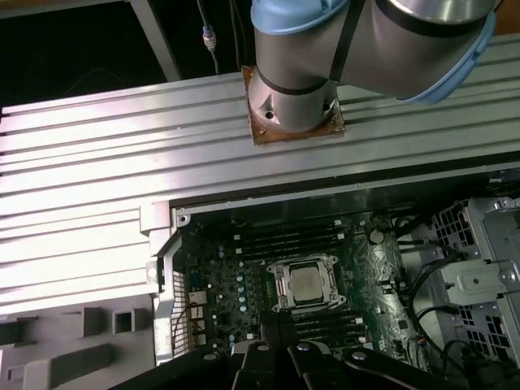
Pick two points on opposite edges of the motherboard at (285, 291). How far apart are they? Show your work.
Real size ~ 30.4 cm
Opposite edges: (187, 296), (406, 286)
Size in the image = sqrt((406 - 187)**2 + (296 - 286)**2) = 219 px
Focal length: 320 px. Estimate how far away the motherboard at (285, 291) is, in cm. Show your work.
Depth = focal length * real size / size in the image = 320 * 30.4 / 219 = 44.4 cm
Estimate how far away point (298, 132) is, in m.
0.538
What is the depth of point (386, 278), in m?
0.456
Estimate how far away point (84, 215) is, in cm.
52.5
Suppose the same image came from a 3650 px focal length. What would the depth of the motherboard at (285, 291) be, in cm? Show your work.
Depth = focal length * real size / size in the image = 3650 * 30.4 / 219 = 506.7 cm
